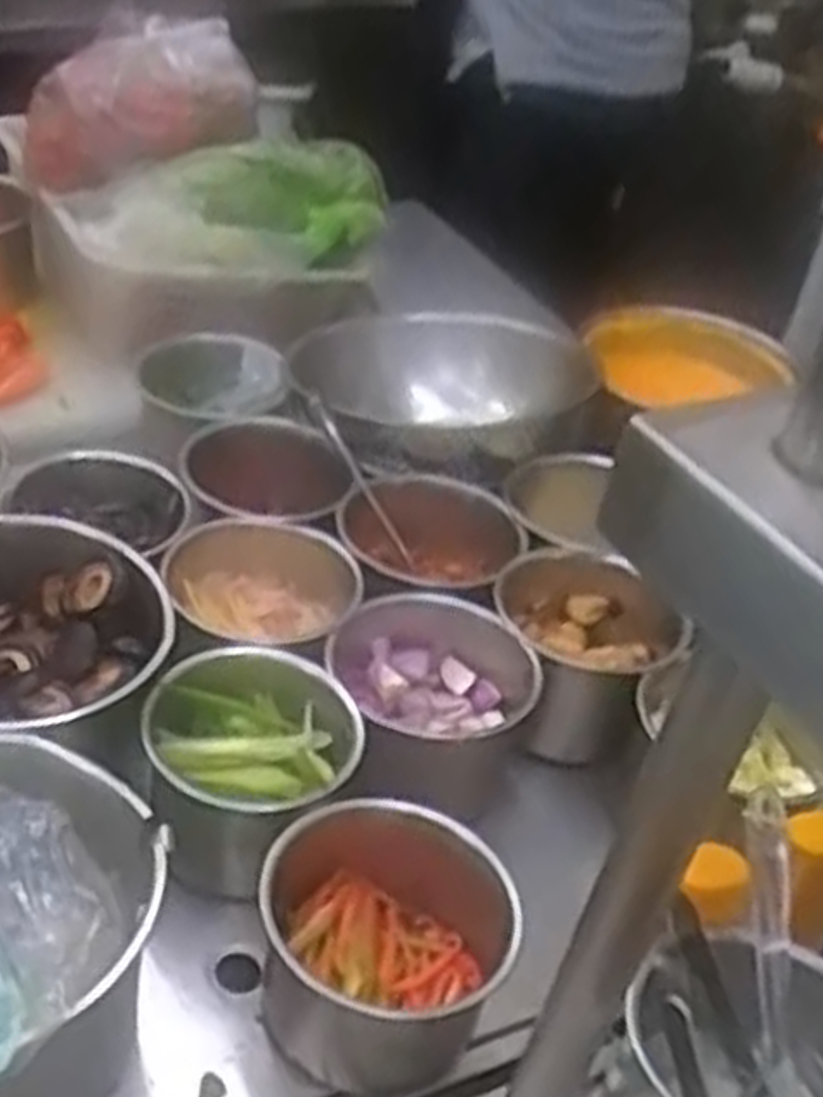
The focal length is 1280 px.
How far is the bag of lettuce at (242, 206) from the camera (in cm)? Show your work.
Endpoints: (58, 206), (387, 206)
True size ≈ 28.1 cm
Apparent size = 387 - 58 = 329 px
Distance from the camera = focal length × true size / apparent size = 1280 × 28.1 / 329 = 109.3 cm
